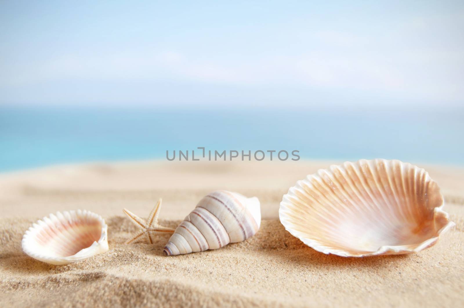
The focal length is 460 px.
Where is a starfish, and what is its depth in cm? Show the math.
Pixel: (147, 223)
Endpoints: (126, 240), (174, 229)
Apparent size = sqrt((174 - 126)**2 + (240 - 229)**2) = 49 px
Real size ~ 1.9 cm
Depth = focal length * real size / apparent size = 460 * 1.9 / 49 = 17.8 cm
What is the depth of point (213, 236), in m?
0.168
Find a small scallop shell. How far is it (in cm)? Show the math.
Pixel: (366, 209)
Endpoints: (279, 210), (444, 212)
Apparent size = sqrt((444 - 279)**2 + (212 - 210)**2) = 165 px
Real size ~ 6.2 cm
Depth = focal length * real size / apparent size = 460 * 6.2 / 165 = 17.3 cm
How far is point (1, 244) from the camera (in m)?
0.184
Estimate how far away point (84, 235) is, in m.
0.176
